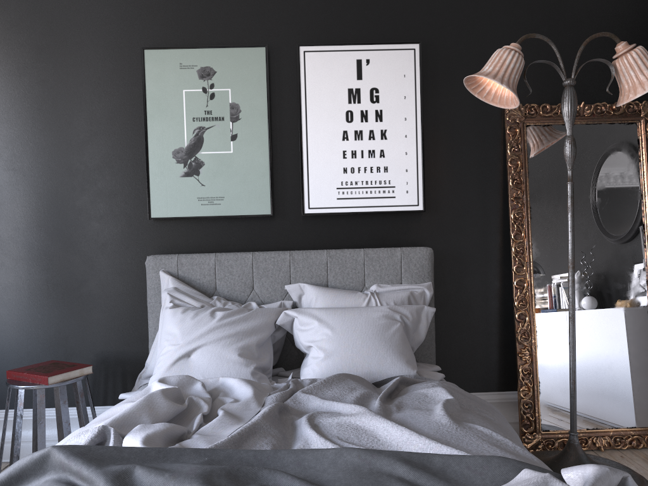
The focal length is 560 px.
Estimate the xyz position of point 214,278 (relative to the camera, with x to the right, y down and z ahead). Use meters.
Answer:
(-0.68, 0.15, 3.45)

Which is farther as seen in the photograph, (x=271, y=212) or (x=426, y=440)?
(x=271, y=212)

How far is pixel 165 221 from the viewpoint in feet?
11.8

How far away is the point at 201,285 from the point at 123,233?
25.1 inches

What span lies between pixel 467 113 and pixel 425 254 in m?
0.96

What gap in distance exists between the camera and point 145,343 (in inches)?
143

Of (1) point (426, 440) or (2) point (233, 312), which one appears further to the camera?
(2) point (233, 312)

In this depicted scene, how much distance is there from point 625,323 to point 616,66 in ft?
5.20

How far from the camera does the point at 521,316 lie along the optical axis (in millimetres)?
3529

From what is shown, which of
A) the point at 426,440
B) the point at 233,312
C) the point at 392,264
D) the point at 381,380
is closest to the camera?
the point at 426,440

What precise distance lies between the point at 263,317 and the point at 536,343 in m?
1.74

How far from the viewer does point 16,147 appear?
356 centimetres

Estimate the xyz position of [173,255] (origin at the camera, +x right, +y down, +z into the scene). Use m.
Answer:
(-0.93, 0.01, 3.47)

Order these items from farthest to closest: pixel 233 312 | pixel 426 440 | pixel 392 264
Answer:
pixel 392 264, pixel 233 312, pixel 426 440

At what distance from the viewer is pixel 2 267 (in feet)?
11.8

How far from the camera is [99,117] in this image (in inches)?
140

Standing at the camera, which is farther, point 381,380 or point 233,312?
point 233,312

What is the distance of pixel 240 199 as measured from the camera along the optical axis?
11.7 ft

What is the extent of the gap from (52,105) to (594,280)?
3607 mm

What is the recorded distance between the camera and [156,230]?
11.8 ft

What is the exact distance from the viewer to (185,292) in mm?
3301

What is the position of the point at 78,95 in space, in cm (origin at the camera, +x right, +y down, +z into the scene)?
(-156, -101, 356)

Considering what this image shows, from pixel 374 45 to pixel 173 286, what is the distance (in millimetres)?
1948
